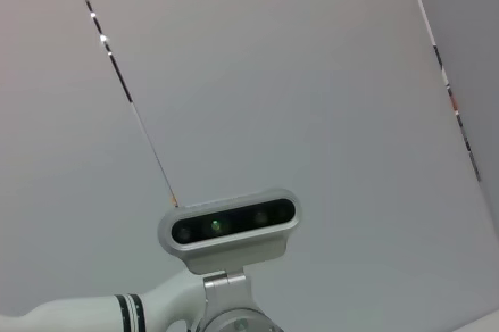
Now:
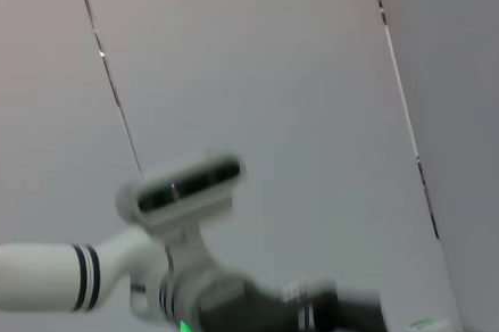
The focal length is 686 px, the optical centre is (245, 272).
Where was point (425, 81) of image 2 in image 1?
[460, 37]
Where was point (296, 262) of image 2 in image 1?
[334, 245]
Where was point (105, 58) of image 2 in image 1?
[112, 55]
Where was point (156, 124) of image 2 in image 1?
[173, 118]
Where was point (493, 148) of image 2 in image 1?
out of view
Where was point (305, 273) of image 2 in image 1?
[344, 256]
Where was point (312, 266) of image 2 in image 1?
[351, 248]
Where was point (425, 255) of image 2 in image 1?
[473, 222]
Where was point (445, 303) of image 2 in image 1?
[498, 270]
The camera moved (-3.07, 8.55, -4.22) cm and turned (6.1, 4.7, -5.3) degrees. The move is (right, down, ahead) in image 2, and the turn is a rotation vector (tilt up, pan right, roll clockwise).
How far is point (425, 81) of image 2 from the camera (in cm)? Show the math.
Match in image 1: (460, 37)
Lens distortion: small
Corrected for the turn = (460, 37) rotated by (-6.1, -4.7, 5.3) degrees = (411, 137)
Shift in y = 137 - 81 = 56 px
Pixels from centre = 137 - 272 = -135 px
Depth = (focal length * move down - pixels from centre * move ahead) / shift = (686 * 8.55 - (-135) * (-4.22)) / 56 = (5865.3 - 569.7) / 56 = 5295.6 / 56 = 94.6 cm
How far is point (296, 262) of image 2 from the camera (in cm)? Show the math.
Match in image 1: (334, 245)
Lens distortion: small
Corrected for the turn = (334, 245) rotated by (-6.1, -4.7, 5.3) degrees = (276, 324)
Shift in y = 324 - 262 = 62 px
Pixels from centre = 324 - 272 = 52 px
Depth = (focal length * move down - pixels from centre * move ahead) / shift = (686 * 8.55 - 52 * (-4.22)) / 62 = (5865.3 - (-219.44)) / 62 = 6084.74 / 62 = 98.1 cm
